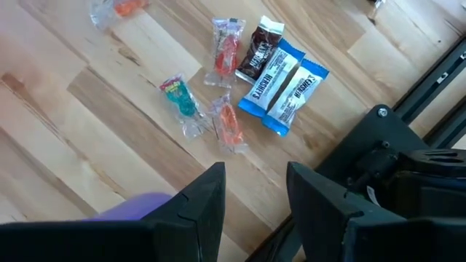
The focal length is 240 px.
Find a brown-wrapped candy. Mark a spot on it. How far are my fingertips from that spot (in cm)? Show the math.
Where the fingertips would meet: pixel (260, 170), depth ≈ 10.9 cm
Brown-wrapped candy: pixel (266, 38), depth ≈ 26.7 cm
Forward = object depth - fingertip depth = 26.7 - 10.9 = 15.8 cm
Right of the fingertips ≈ 2.2 cm
Down from the fingertips ≈ -12.3 cm
Straight-line distance = sqrt(forward^2 + right^2 + down^2) = sqrt(15.8^2 + 2.2^2 + (-12.3)^2) = 20.1 cm
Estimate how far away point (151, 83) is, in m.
0.282
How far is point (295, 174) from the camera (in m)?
0.093
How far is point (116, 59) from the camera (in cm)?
27.9
